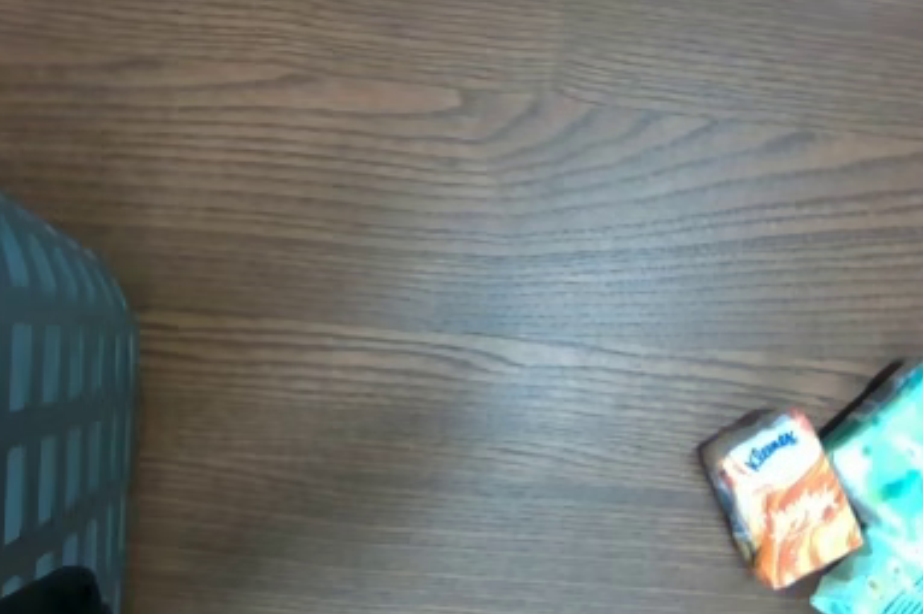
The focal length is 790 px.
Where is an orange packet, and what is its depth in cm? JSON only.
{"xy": [767, 465], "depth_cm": 37.6}
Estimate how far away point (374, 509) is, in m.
0.389
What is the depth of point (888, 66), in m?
0.416
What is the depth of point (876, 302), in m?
0.413
